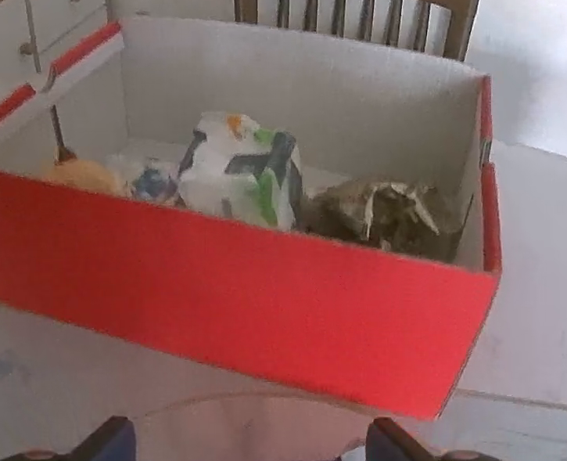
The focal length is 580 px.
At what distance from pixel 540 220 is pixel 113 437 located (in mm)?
402

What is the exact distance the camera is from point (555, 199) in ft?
1.477

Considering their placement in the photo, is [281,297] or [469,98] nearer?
[281,297]

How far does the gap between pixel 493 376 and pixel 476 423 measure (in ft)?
0.119

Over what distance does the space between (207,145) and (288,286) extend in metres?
0.153

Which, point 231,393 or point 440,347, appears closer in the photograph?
point 440,347

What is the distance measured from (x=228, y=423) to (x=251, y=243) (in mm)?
102

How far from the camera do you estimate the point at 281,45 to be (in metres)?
0.398

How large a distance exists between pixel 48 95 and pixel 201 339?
0.187 meters

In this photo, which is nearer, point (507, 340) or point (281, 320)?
point (281, 320)

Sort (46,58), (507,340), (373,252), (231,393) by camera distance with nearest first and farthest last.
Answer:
1. (373,252)
2. (231,393)
3. (507,340)
4. (46,58)

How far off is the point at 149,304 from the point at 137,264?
28 millimetres

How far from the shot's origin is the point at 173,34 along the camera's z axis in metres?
0.413

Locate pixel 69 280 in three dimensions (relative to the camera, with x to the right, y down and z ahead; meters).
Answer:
(-0.112, 0.025, 0.291)

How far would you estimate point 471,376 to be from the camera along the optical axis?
311 mm

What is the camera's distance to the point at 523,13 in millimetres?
1019

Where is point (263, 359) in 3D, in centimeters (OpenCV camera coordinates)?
(-1.0, 6.5, 28.7)

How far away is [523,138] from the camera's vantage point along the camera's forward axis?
1.188 meters

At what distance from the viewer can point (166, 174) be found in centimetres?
36.3

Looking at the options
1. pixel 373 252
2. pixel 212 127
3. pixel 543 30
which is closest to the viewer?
pixel 373 252

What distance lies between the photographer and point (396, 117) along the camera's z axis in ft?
1.331

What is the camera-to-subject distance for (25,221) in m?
0.270

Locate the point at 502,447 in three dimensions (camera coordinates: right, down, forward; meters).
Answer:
(0.116, 0.110, 0.275)
